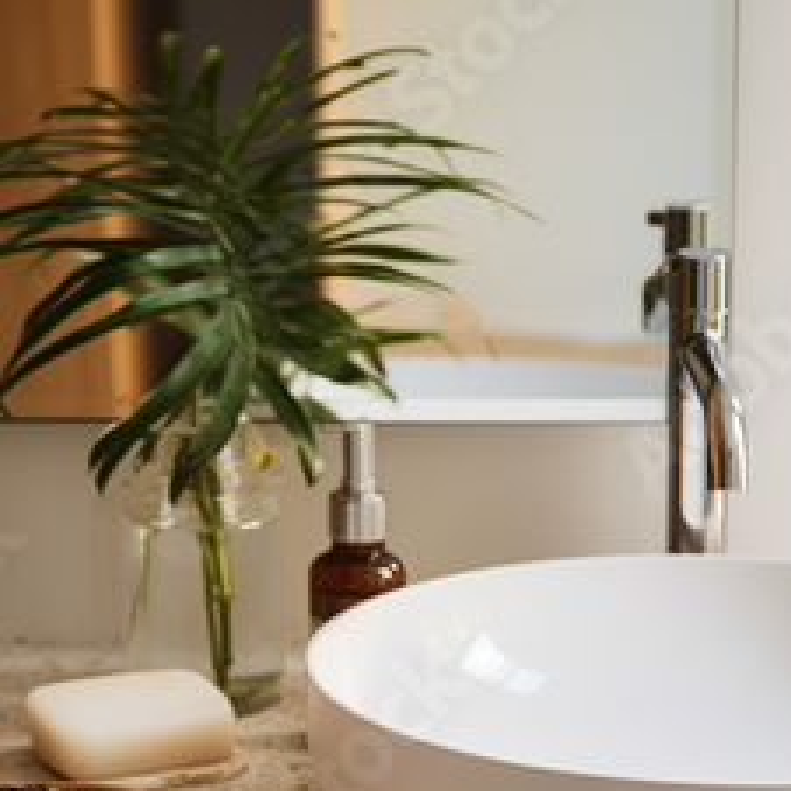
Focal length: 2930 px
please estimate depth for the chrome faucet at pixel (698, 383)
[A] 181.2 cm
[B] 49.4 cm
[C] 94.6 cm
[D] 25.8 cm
A
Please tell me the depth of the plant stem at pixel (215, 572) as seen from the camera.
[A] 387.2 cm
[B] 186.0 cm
B
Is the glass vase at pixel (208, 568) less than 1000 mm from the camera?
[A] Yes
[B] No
B
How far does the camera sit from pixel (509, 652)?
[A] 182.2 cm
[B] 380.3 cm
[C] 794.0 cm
A
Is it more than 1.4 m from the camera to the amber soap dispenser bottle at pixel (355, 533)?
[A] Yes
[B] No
A
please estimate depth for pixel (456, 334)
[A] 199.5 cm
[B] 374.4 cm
A
